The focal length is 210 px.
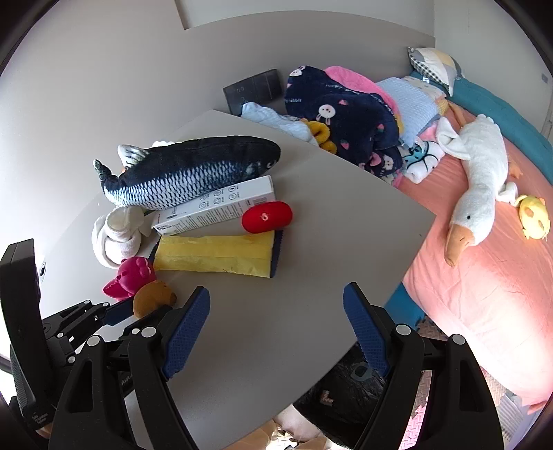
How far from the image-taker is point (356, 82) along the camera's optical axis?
0.421 m

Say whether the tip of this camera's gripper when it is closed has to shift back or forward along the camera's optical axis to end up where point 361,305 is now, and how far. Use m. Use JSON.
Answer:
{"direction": "back", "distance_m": 0.040}

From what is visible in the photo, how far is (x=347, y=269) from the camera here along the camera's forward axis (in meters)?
0.181

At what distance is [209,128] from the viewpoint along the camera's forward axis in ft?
1.197

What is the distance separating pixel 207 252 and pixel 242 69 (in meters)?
0.474

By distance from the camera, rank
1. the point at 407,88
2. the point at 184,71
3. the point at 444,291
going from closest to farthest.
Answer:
the point at 184,71 < the point at 444,291 < the point at 407,88

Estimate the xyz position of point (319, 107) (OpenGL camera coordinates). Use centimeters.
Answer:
(9.7, 28.1, -41.0)

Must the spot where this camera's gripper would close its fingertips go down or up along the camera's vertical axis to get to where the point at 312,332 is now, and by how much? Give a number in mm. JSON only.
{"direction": "down", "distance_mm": 45}

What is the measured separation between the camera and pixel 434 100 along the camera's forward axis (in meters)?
0.742

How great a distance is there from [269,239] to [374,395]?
0.838 metres

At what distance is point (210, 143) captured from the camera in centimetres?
19.2

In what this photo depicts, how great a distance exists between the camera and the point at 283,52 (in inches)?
17.07

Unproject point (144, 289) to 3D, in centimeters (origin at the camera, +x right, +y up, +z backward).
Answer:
(-12.1, -5.3, -16.4)

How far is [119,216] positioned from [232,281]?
13.5 centimetres

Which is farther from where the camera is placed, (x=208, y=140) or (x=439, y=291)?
(x=439, y=291)

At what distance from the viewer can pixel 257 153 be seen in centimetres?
20.7

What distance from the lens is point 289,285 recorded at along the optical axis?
0.183 m

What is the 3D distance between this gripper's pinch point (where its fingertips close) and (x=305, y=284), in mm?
58

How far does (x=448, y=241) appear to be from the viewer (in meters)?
0.428

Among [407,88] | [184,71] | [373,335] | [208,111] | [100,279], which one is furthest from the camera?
[407,88]

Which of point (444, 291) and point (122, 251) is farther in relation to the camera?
point (444, 291)

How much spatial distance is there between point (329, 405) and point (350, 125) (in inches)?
35.92

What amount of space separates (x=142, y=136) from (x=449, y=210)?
82.7 cm

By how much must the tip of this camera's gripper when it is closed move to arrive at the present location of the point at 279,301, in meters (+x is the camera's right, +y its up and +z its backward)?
(0.001, -0.023, -0.047)

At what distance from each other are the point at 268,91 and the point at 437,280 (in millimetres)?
783

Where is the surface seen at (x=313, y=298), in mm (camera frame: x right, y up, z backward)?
(32, -56, -173)

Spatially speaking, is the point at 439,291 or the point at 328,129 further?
the point at 439,291
